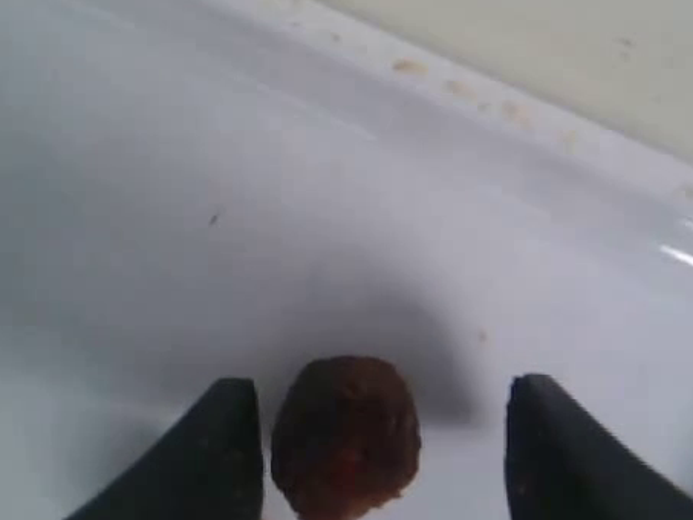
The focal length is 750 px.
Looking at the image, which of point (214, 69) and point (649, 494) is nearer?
point (649, 494)

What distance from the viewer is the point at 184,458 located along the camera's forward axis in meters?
0.092

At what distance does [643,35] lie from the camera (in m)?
0.126

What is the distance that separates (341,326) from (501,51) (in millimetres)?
56

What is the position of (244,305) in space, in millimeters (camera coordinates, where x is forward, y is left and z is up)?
(140, 19, -8)

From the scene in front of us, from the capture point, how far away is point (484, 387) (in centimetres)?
13.6

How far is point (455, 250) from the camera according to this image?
0.437 ft

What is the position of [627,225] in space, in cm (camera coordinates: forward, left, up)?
(12.7, -4.8, 0.6)

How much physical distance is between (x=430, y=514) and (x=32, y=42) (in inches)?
4.43

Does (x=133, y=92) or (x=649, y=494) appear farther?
(x=133, y=92)

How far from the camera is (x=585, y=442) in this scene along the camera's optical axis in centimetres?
9.3

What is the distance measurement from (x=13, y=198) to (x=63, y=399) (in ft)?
0.128

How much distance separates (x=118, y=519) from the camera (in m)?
0.080

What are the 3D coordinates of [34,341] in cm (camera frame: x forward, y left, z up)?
(14.6, 5.8, -1.5)

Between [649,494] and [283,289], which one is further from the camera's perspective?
[283,289]

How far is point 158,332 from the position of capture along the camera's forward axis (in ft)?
0.467

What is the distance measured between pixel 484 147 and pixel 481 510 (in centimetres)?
6.5

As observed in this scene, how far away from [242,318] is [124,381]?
0.026 meters

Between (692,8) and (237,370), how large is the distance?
4.01 inches

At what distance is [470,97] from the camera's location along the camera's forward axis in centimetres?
12.3

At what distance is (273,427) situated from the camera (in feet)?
0.463
